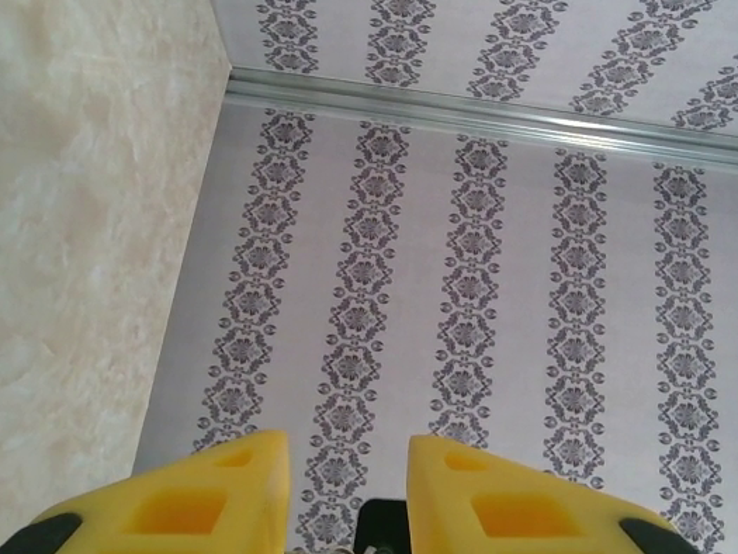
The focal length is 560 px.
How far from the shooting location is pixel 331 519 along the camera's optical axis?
2.043ft

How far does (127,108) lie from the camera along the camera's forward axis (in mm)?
413

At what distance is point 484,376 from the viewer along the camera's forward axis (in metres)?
0.68

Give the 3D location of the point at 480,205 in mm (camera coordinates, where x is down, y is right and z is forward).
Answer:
(-94, 146, 733)

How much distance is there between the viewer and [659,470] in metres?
0.66

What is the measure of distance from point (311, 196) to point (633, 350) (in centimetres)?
44.7

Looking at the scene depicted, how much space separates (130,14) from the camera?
1.296 ft

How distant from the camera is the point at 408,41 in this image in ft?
2.14

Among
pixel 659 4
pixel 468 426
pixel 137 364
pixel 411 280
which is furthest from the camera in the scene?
pixel 411 280

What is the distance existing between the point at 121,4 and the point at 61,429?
30.9cm

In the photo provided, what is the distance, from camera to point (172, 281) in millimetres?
581

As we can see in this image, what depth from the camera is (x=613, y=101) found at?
70.9 cm

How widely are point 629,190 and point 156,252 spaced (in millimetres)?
604

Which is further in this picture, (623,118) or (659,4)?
(623,118)

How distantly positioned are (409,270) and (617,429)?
0.31 metres

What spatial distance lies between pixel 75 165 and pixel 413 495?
13.77 inches

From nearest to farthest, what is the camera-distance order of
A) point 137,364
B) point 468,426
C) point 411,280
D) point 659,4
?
point 137,364
point 659,4
point 468,426
point 411,280

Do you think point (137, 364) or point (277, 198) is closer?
point (137, 364)

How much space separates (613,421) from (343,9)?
22.55 inches

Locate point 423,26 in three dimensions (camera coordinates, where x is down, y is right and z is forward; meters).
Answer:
(-0.288, 0.063, 0.625)

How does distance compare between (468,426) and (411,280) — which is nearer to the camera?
(468,426)

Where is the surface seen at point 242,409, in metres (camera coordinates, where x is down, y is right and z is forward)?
(0.155, -0.149, 0.647)

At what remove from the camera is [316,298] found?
68.9 centimetres
